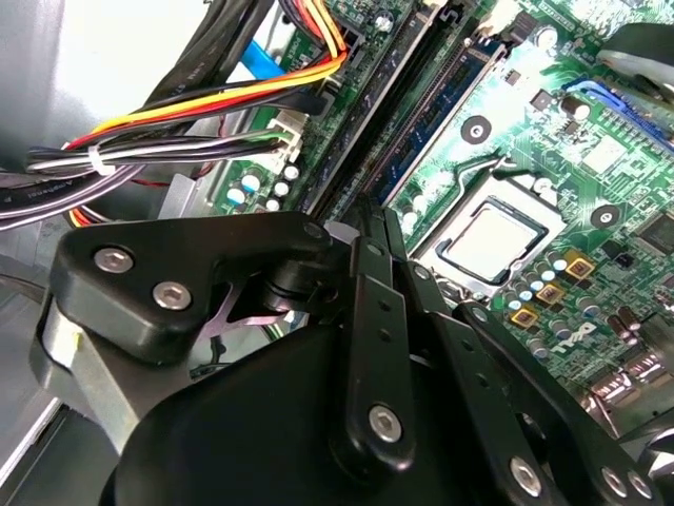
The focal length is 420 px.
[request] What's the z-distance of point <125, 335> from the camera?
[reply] 7.2 centimeters or so.
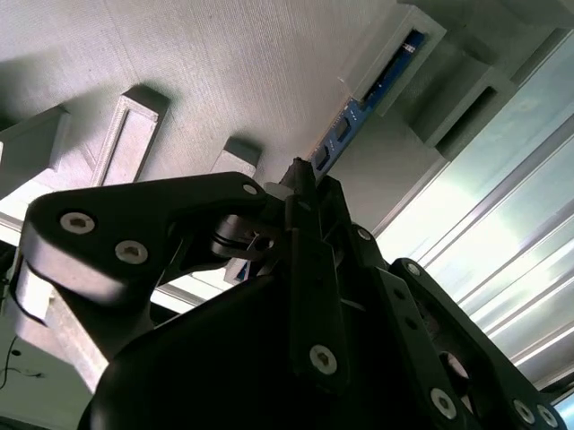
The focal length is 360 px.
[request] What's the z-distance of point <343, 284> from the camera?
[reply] 10.9 centimeters or so.
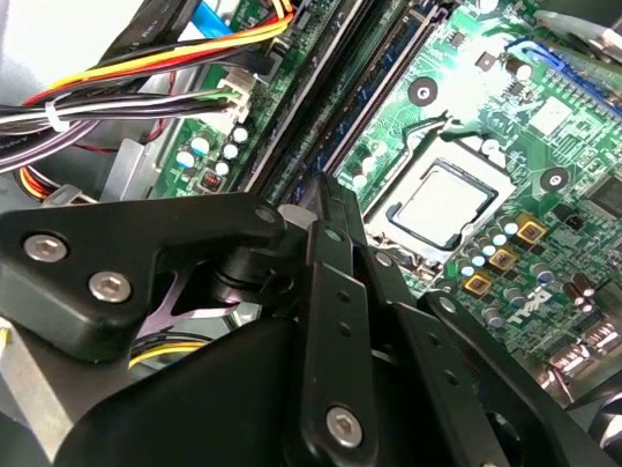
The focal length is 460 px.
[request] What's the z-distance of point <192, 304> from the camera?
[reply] 10.8 centimeters or so.
